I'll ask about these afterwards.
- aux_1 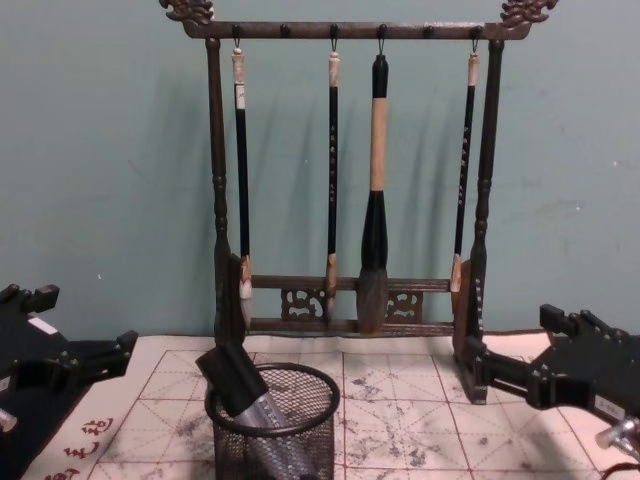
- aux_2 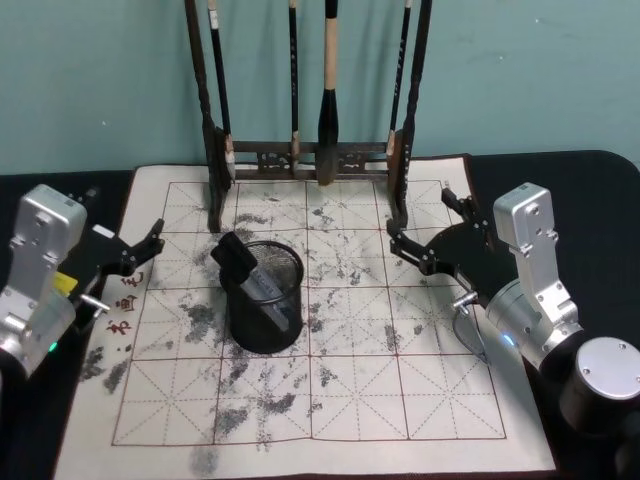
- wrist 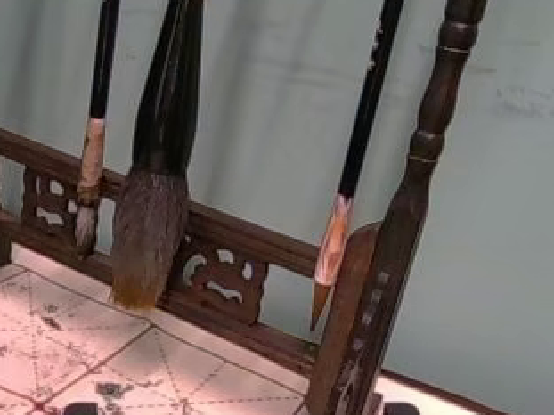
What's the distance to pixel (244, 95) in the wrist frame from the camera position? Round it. 41 centimetres
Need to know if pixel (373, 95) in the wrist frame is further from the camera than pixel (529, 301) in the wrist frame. nope
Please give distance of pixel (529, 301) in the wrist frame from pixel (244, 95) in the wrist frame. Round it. 19 centimetres
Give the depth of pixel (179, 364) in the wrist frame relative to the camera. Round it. 38 centimetres
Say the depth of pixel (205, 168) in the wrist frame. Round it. 43 centimetres
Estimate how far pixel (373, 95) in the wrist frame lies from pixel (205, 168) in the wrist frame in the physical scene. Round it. 19 centimetres
